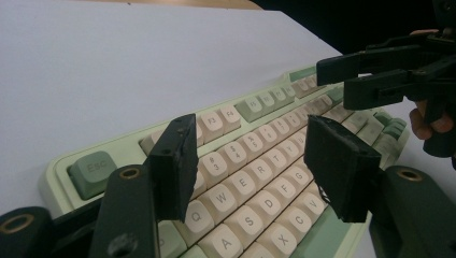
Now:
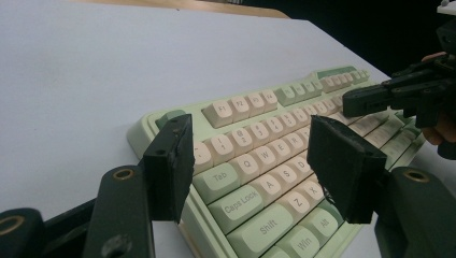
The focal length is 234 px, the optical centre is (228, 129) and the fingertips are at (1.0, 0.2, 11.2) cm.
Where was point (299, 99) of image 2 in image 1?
[269, 110]
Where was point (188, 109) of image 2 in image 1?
[118, 142]
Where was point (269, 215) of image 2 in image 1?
out of view
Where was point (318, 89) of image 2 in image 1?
[290, 96]
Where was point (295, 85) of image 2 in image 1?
[262, 94]
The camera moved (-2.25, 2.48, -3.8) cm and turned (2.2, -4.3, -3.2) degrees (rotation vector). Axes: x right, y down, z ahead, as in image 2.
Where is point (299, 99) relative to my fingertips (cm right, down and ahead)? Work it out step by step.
In image 1: (269, 110)
Lens distortion: small
Without the rotation = (269, 110) rotated by (-2.2, 4.3, 3.2) degrees = (288, 122)
Parallax in y = 122 - 99 = 23 px
Pixels from centre = 122 - 129 = -7 px
Depth = (focal length * move down - pixels from centre * move ahead) / parallax = (234 * 2.48 - (-7) * (-3.8)) / 23 = (580.32 - 26.6) / 23 = 553.72 / 23 = 24.1 cm
Right of the camera = (x - centre x) * depth / focal length = (299 - 228) * 24.1 / 234 = 7.3 cm
Down from the camera = (y - centre y) * depth / focal length = (99 - 129) * 24.1 / 234 = -3.1 cm
Offset = (right, down, depth) - fingertips = (7.3, -3.1, 24.1) - (1.0, 0.2, 11.2) = (6.3, -3.3, 12.9) cm
Is that point where the fingertips would close? no
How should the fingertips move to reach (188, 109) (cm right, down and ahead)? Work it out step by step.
In image 1: (118, 142)
Lens distortion: small
Without the rotation = (118, 142) rotated by (-2.2, 4.3, 3.2) degrees = (138, 145)
Parallax in x = 138 - 188 = -50 px
Pixels from centre = 138 - 228 = -90 px
Depth = (focal length * move right - pixels from centre * move ahead) / parallax = (234 * (-2.25) - (-90) * (-3.8)) / (-50) = (-526.5 - 342) / (-50) = -868.5 / (-50) = 17.4 cm
Right of the camera = (x - centre x) * depth / focal length = (188 - 228) * 17.4 / 234 = -3.0 cm
Down from the camera = (y - centre y) * depth / focal length = (109 - 129) * 17.4 / 234 = -1.5 cm
Offset = (right, down, depth) - fingertips = (-3.0, -1.5, 17.4) - (1.0, 0.2, 11.2) = (-4.0, -1.7, 6.2) cm
Is that point where the fingertips would close? no
